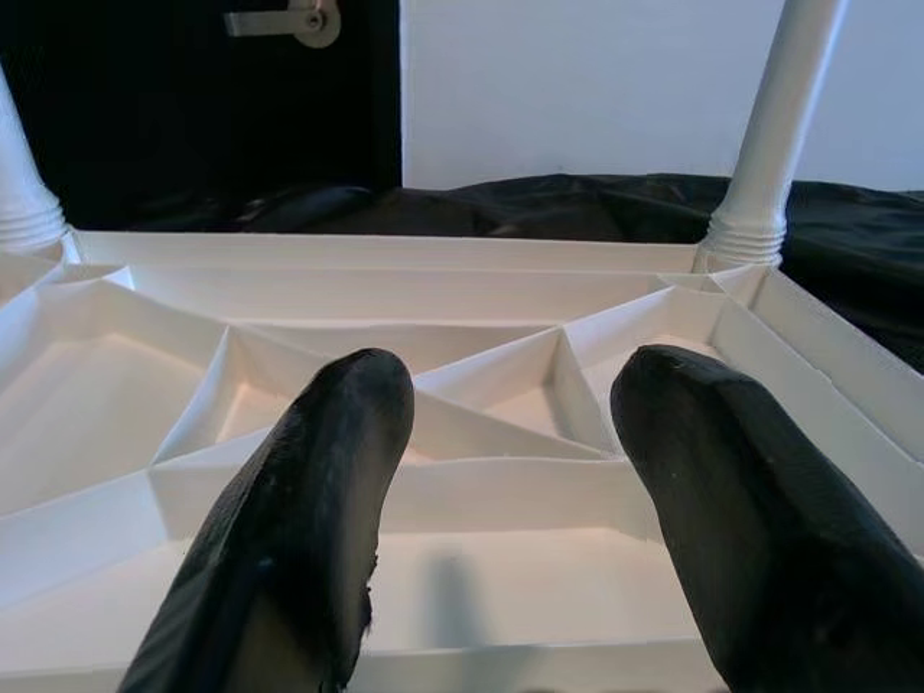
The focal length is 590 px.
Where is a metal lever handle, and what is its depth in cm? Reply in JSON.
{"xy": [283, 22], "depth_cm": 59.3}
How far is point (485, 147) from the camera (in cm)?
65.6
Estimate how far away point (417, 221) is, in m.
0.517
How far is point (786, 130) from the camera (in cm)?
36.2
